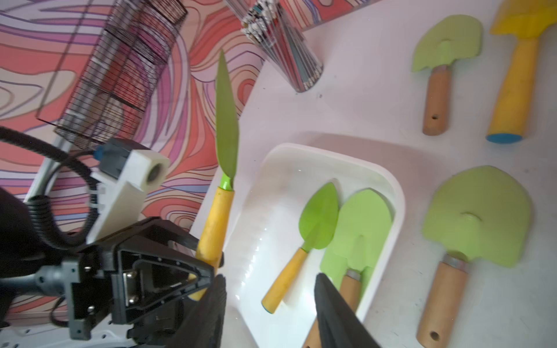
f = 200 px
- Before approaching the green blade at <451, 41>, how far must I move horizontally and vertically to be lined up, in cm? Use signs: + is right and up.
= 25.0, 12.0
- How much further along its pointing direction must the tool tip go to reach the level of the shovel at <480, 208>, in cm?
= 10.5
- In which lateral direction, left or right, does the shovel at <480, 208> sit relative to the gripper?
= right
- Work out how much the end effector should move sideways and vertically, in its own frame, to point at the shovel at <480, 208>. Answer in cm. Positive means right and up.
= 21.9, -3.2
